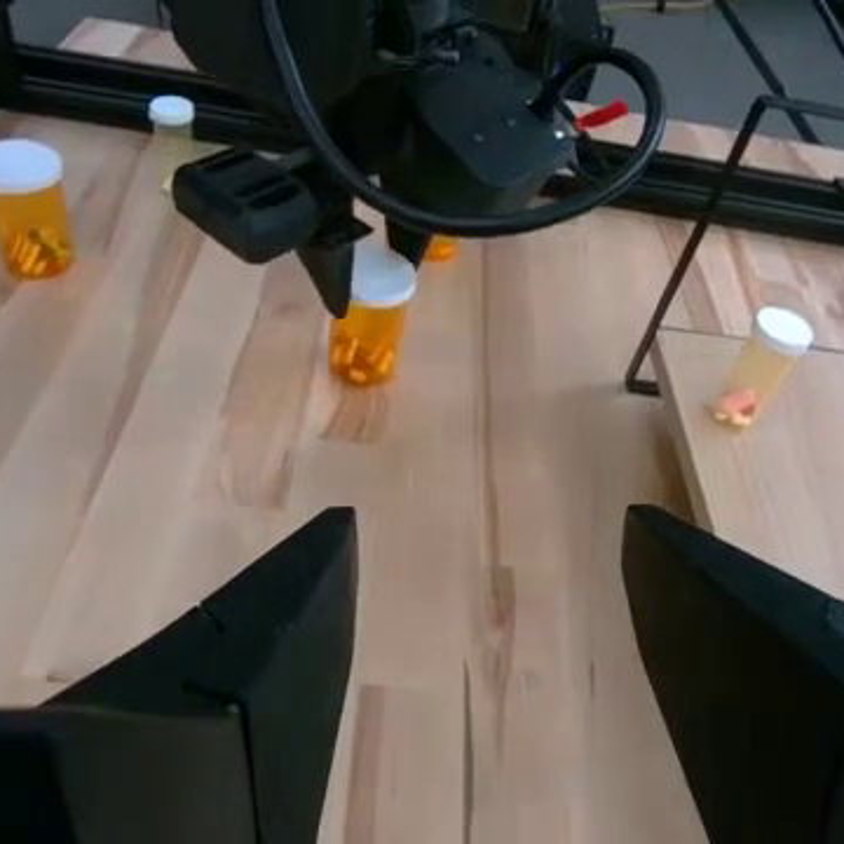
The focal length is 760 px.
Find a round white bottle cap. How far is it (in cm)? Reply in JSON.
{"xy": [781, 329], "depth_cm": 34.5}
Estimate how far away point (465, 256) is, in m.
0.529
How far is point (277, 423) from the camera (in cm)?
39.9
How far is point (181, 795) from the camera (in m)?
0.047
